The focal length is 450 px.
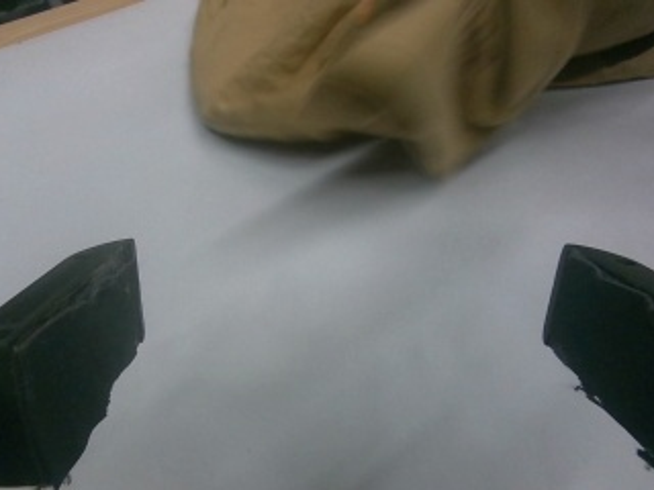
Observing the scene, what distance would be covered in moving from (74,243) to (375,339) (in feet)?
0.48

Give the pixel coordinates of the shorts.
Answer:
[401,70]

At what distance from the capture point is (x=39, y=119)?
0.873ft

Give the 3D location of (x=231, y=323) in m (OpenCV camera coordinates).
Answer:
(-0.039, 0.032, 0.179)

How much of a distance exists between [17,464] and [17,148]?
25.2cm

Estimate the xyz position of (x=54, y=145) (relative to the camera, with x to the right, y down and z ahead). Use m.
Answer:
(-0.160, -0.058, 0.250)

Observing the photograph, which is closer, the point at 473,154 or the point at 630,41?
the point at 473,154

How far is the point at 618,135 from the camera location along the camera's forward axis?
0.25 m

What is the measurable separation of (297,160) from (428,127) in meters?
0.07

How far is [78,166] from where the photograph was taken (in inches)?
9.40

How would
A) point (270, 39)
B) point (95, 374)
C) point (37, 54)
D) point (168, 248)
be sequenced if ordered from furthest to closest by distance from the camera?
point (37, 54) > point (270, 39) > point (168, 248) > point (95, 374)

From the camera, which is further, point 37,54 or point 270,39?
point 37,54

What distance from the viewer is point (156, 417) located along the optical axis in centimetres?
15.6

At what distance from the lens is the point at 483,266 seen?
0.20 m

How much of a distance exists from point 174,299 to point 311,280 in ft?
0.19

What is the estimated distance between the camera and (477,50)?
201 mm

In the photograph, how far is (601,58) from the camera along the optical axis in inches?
10.90

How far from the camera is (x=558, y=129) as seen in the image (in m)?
0.25
